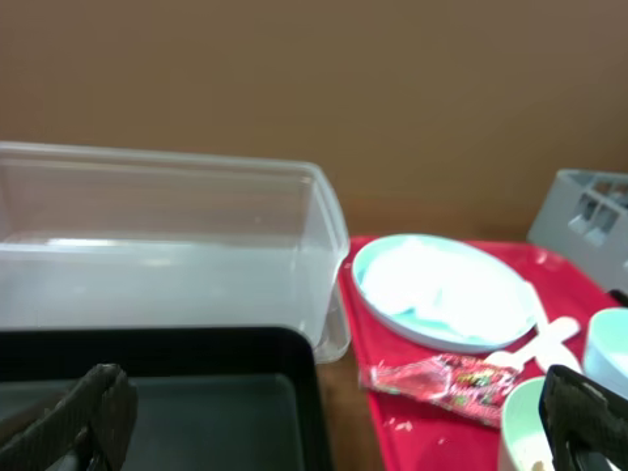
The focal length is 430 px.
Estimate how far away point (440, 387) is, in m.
0.32
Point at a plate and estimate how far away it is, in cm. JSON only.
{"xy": [444, 291], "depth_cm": 44.4}
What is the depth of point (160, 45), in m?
0.51
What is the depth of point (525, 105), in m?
0.63
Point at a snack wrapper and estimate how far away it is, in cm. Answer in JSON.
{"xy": [450, 383], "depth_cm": 31.9}
